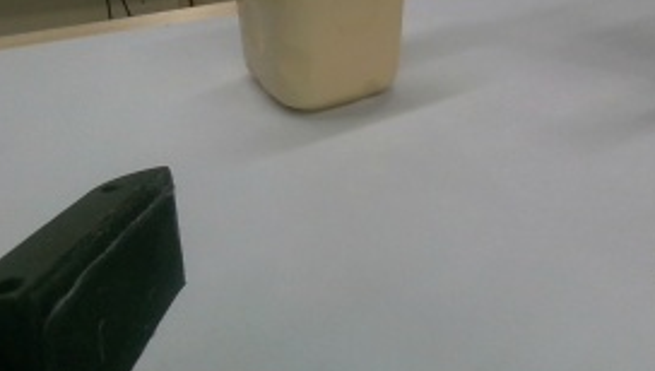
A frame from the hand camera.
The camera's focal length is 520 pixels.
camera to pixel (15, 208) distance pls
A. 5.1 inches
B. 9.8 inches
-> B.
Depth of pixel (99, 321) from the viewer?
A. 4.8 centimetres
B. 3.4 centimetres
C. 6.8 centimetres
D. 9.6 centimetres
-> C.
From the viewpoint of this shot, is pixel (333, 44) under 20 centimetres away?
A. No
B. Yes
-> A.
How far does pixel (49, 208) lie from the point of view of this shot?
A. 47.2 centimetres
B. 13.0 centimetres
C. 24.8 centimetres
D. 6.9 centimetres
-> C.
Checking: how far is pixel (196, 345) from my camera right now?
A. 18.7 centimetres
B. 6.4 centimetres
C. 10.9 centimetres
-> A.
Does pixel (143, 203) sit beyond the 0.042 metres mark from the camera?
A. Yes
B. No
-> A.
